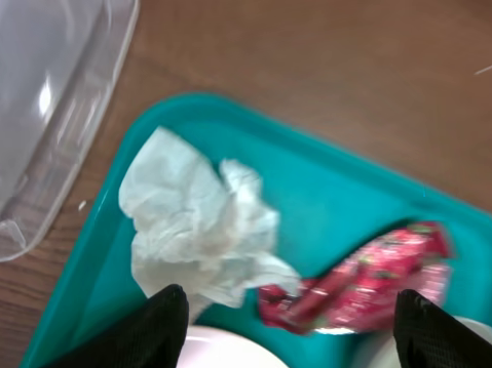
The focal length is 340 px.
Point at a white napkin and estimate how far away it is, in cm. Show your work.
Location: (205, 223)
Edge pixels: (176, 135), (223, 304)
Apparent size = √((223 − 176)² + (304 − 135)²) = 175 px
True size ≈ 10.8 cm
Distance = focal length × true size ÷ apparent size = 340 × 10.8 ÷ 175 = 21.0 cm
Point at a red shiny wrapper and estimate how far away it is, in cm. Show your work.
Location: (343, 303)
Edge pixels: (280, 326), (448, 254)
Apparent size = √((448 − 280)² + (326 − 254)²) = 183 px
True size ≈ 11.9 cm
Distance = focal length × true size ÷ apparent size = 340 × 11.9 ÷ 183 = 22.1 cm
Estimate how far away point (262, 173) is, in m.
0.228
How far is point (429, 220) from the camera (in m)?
0.254
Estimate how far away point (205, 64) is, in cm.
22.5
